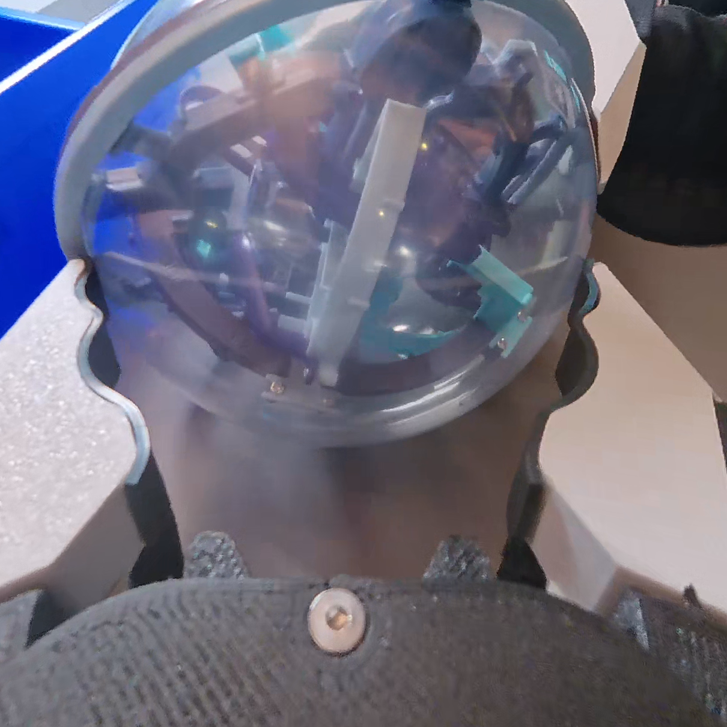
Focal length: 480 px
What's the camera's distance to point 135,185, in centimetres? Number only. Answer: 10.3
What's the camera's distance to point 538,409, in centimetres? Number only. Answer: 23.3
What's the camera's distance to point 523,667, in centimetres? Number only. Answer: 5.3
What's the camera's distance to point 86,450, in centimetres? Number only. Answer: 7.3
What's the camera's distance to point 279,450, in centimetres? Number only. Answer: 20.2
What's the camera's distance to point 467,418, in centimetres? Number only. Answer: 22.5
